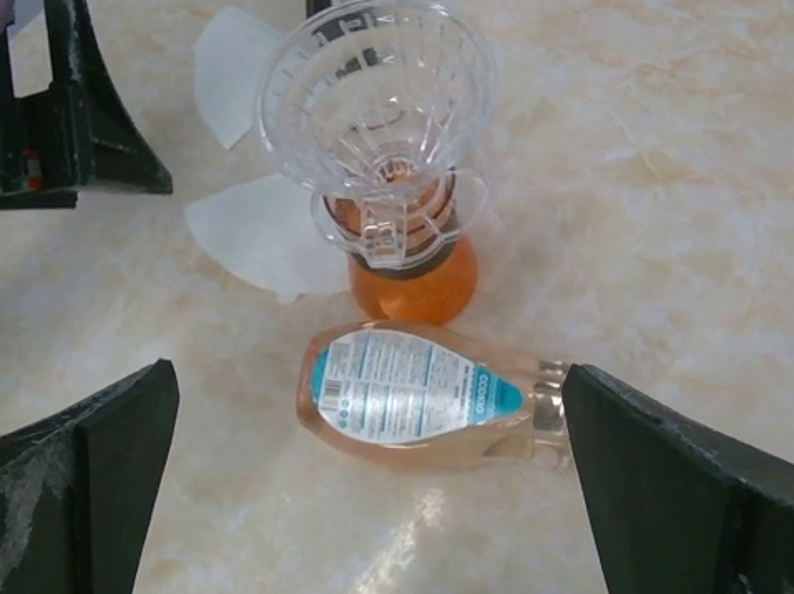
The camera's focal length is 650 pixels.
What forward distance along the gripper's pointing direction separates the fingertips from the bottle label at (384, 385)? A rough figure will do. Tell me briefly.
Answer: Close to 12 centimeters.
